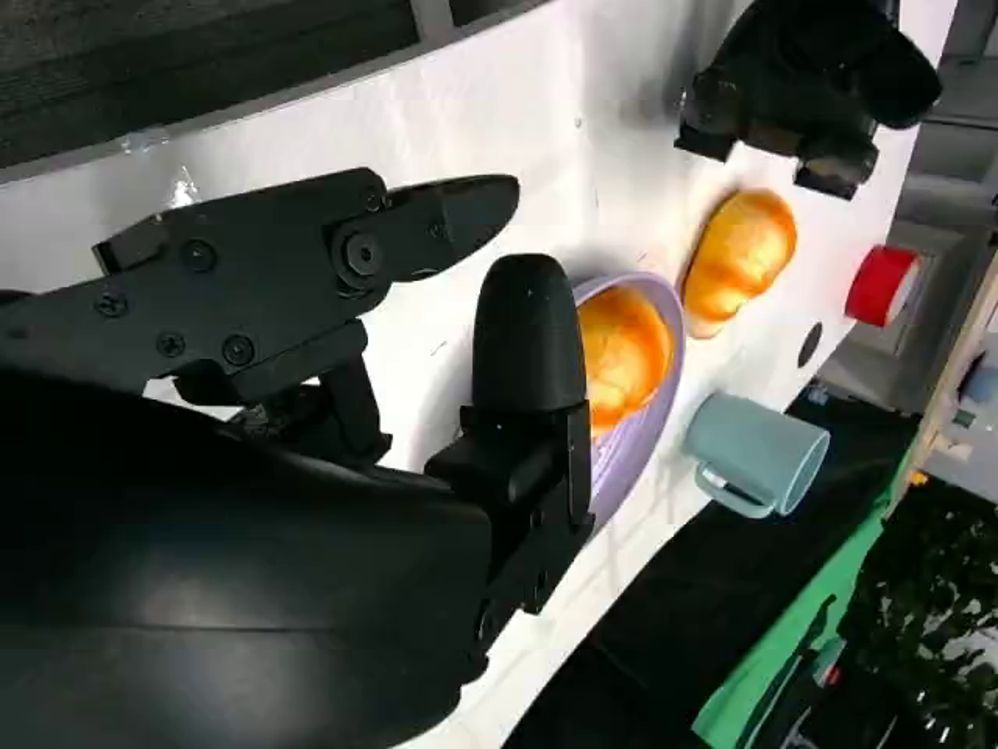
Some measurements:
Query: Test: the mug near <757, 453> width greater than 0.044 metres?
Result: yep
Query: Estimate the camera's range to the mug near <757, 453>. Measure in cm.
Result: 48.9 centimetres
